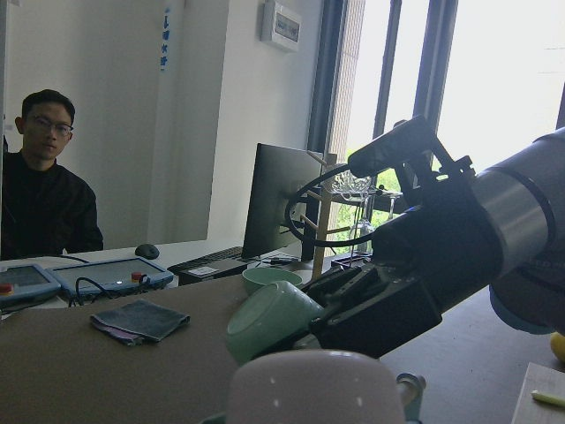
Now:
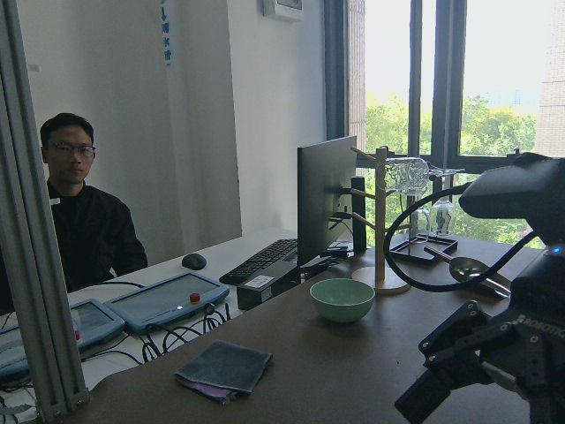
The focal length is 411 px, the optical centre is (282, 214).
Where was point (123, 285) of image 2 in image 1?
[69, 260]
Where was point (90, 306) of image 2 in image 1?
[31, 269]
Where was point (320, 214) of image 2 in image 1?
[272, 216]
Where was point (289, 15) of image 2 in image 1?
[284, 44]
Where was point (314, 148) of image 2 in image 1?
[274, 149]
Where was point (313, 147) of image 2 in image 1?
[274, 148]
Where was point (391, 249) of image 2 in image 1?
[335, 259]
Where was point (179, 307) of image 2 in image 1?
[119, 282]
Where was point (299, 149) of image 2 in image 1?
[259, 145]
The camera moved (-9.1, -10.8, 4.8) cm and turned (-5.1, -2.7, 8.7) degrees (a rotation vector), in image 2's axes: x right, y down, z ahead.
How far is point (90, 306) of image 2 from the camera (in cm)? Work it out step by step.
In image 1: (31, 269)
Lens distortion: small
With the camera's turn undone = (31, 269) rotated by (5.1, 2.7, -8.7) degrees = (67, 266)
Shift in y = 266 - 306 = -40 px
Pixels from centre = 266 - 214 = 52 px
Depth = (focal length · move down - pixels from centre · move ahead) / shift = (411 · (-10.8) - 52 · 4.8) / (-40) = (-4438.8 - 249.6) / (-40) = -4688.4 / (-40) = 117.2 cm
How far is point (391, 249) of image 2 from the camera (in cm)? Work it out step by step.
In image 1: (335, 259)
Lens distortion: small
With the camera's turn undone = (335, 259) rotated by (5.1, 2.7, -8.7) degrees = (358, 213)
Shift in y = 213 - 249 = -36 px
Pixels from centre = 213 - 214 = -1 px
Depth = (focal length · move down - pixels from centre · move ahead) / shift = (411 · (-10.8) - (-1) · 4.8) / (-36) = (-4438.8 - (-4.8)) / (-36) = -4434 / (-36) = 123.2 cm
